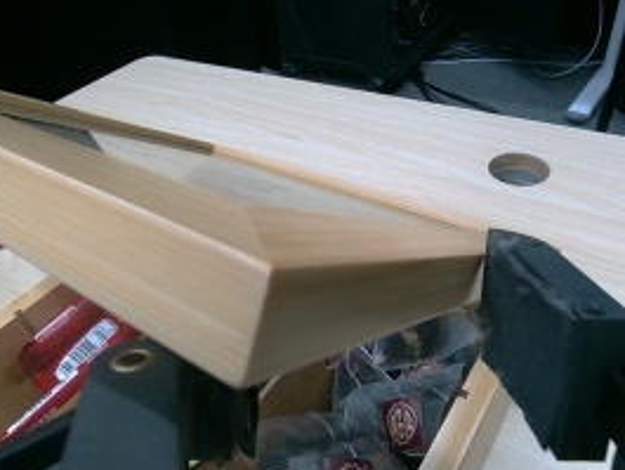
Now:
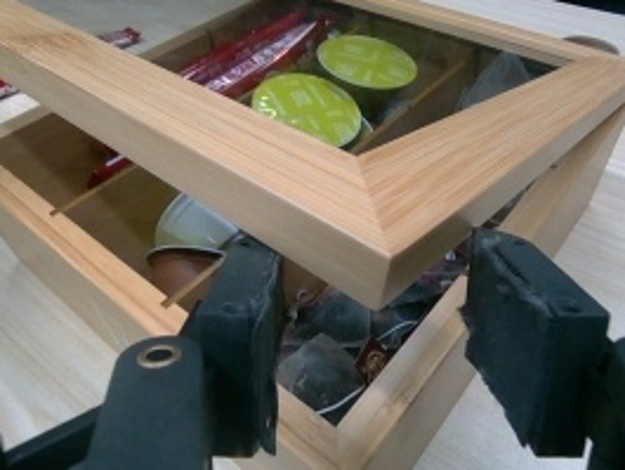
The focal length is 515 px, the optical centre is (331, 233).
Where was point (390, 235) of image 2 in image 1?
moved
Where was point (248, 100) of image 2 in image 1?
hidden
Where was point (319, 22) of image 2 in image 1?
hidden
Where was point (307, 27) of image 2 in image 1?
hidden
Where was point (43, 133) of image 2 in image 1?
out of view
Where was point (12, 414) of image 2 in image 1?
out of view
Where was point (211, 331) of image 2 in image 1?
on the gripper
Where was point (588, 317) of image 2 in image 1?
on the gripper
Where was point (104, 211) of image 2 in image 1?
out of view
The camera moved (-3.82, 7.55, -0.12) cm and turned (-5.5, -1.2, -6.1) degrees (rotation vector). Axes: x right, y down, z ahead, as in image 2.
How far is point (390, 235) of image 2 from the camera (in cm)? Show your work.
Same point in image 1: it moved, so can't triangulate
Depth by eye ≈ 8.1 cm
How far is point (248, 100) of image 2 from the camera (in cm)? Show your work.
Same point in image 1: hidden, so can't triangulate
Depth by eye ≈ 24.5 cm
